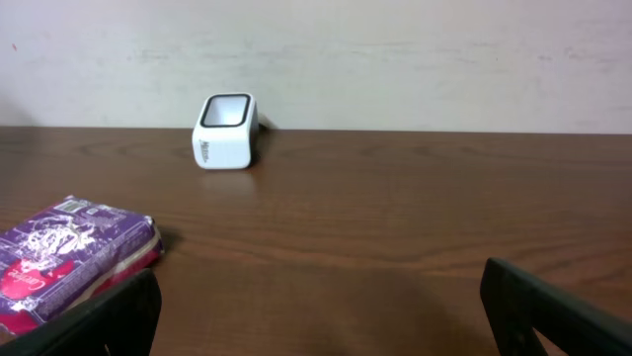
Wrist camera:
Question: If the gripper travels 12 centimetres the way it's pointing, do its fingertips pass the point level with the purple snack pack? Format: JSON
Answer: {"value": false}

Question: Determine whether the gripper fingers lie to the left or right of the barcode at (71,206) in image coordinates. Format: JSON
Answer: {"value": "right"}

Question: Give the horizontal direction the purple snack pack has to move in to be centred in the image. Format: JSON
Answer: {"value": "right"}

